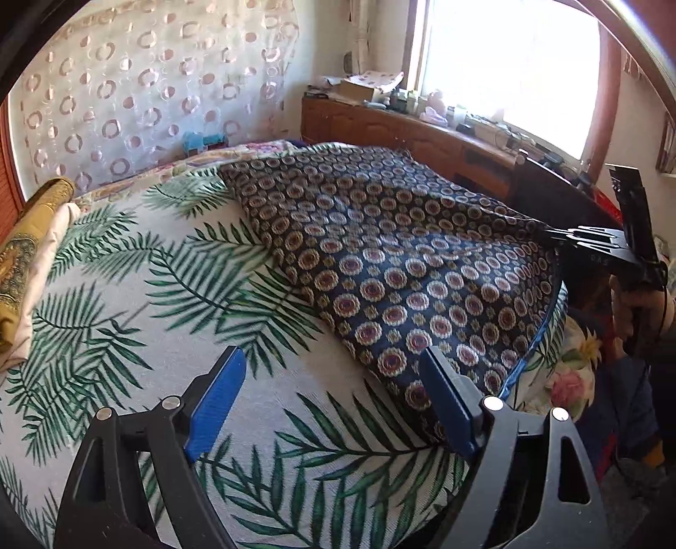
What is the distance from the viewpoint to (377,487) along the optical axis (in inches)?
4.05

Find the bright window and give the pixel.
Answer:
(516, 63)

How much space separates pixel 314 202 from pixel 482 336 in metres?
0.189

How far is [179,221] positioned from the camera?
248 mm

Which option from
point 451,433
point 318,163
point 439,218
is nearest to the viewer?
point 451,433

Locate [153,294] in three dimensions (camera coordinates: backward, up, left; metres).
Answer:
(-0.175, -0.008, 0.142)

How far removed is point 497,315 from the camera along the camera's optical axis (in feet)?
0.522

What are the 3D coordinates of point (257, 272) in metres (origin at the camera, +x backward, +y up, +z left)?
(-0.204, 0.009, 0.058)

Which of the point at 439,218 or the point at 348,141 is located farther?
the point at 348,141

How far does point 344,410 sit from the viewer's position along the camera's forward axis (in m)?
0.134

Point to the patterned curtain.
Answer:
(140, 85)

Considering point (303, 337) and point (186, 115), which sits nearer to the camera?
point (303, 337)

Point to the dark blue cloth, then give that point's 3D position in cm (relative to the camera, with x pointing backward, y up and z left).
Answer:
[406, 270], at (-18.2, 0.9, -5.4)

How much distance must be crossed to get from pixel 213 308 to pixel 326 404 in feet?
0.342

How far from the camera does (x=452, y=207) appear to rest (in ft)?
0.801

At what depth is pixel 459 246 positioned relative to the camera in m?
0.210

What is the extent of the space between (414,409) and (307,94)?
7.756 feet

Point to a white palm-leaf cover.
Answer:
[140,321]

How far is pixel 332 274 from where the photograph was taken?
18.4cm

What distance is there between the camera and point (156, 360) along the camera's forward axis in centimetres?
13.8

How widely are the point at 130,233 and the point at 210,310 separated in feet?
0.561
